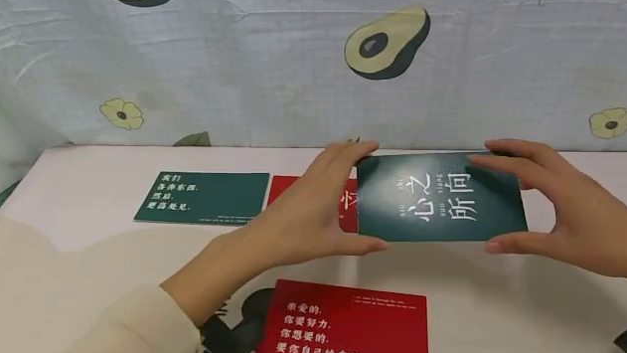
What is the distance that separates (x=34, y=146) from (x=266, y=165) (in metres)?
0.30

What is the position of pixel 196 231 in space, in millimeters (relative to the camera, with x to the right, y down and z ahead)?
(-126, 65, 516)

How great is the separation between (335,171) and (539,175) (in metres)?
0.17

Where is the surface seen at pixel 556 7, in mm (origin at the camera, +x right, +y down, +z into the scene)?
(253, -195, 487)

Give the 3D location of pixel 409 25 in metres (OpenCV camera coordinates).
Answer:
(0.104, -0.182, 0.506)

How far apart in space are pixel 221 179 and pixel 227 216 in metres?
0.07

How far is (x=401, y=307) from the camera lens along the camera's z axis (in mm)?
450

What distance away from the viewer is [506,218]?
1.377 feet

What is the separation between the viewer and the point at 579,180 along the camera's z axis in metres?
0.38

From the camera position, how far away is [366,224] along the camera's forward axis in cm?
43.2

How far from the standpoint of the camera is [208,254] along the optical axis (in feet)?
1.22

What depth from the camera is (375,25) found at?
0.51m

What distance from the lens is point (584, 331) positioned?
0.43 meters

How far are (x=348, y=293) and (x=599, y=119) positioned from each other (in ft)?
1.29

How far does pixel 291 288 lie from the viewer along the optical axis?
467mm

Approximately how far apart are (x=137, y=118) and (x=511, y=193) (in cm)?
45.0

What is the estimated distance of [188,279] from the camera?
0.35 metres
